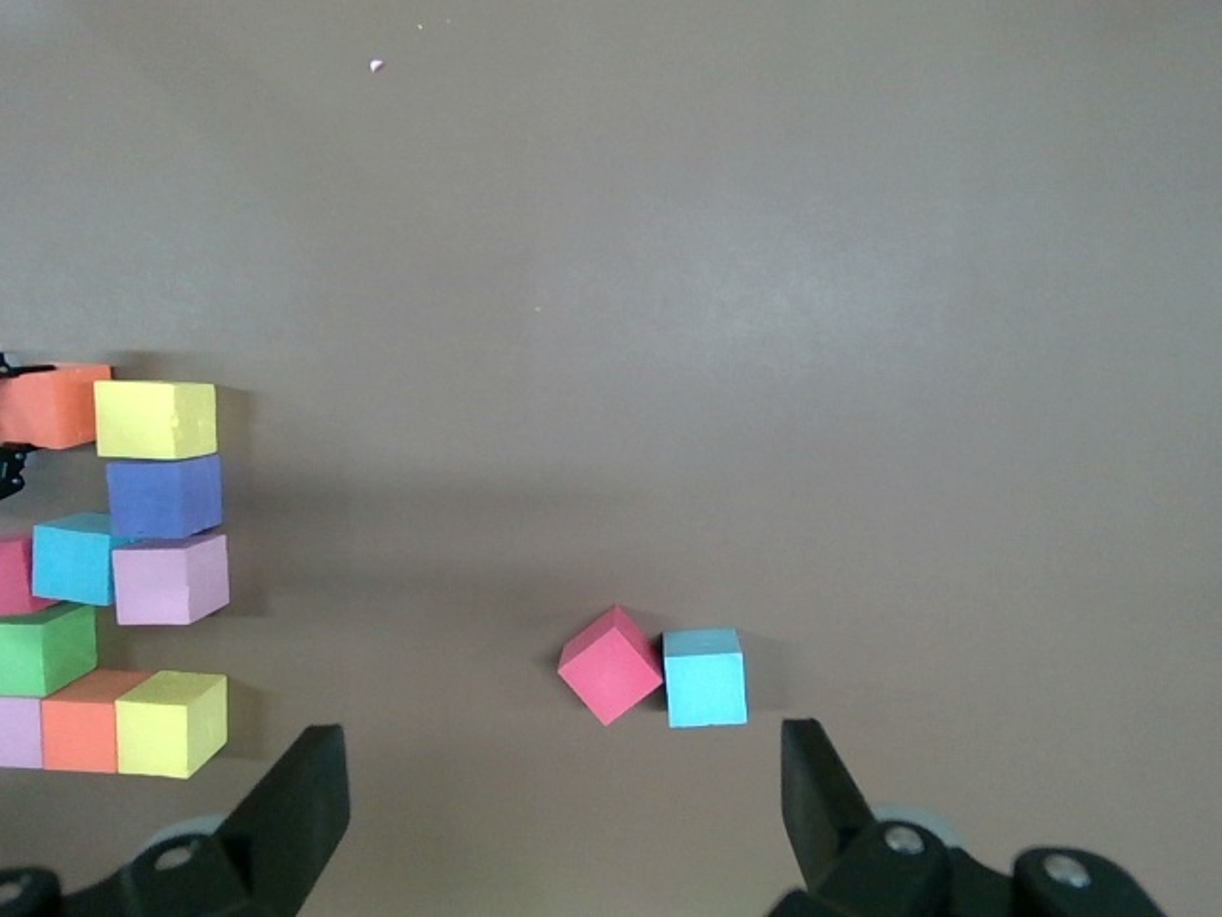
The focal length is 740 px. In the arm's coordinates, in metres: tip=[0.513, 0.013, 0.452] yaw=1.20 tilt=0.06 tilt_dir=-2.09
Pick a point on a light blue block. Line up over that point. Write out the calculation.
Light blue block: at (701, 660)
Spot straight below the gripper: (628, 474)
Offset right in the picture ≈ 0.057 m
Offset up in the picture ≈ -0.140 m
Picture right, in the arm's axes = (cos(yaw), sin(yaw)) = (cos(1.20), sin(1.20)) = (0.362, 0.932)
Picture up, in the arm's axes = (-sin(yaw), cos(yaw)) = (-0.932, 0.362)
Move = offset right × picture right + offset up × picture up = 0.057 × (0.362, 0.932) + (-0.140) × (-0.932, 0.362) = (0.151, 0.002) m
Target = tip + move = (0.513, 0.013) + (0.151, 0.002) = (0.664, 0.015) m
Length of the move = √(0.151² + 0.002²) = 0.151 m
Lined up before moving (within 0.02 m)? 0.151 ≥ 0.02, so no
